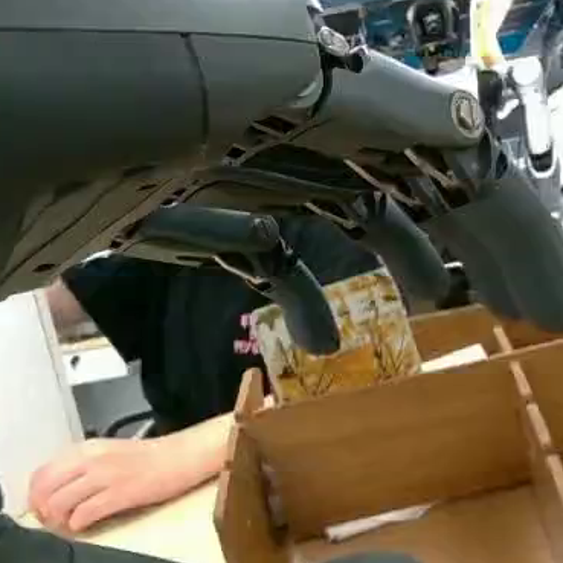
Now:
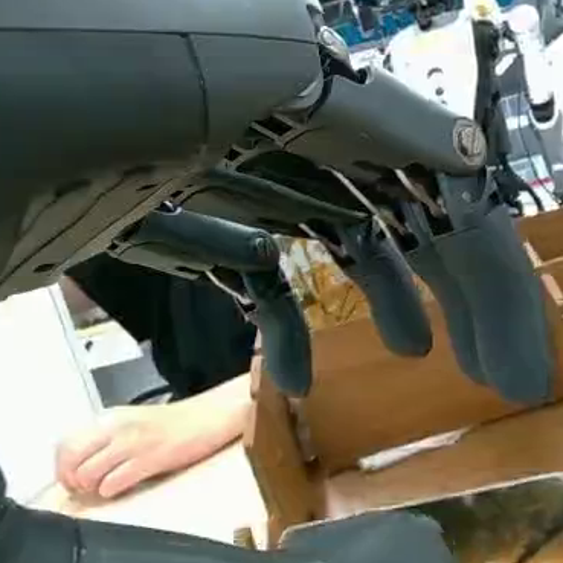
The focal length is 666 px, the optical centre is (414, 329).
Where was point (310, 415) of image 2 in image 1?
[282, 482]
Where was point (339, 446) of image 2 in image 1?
[308, 513]
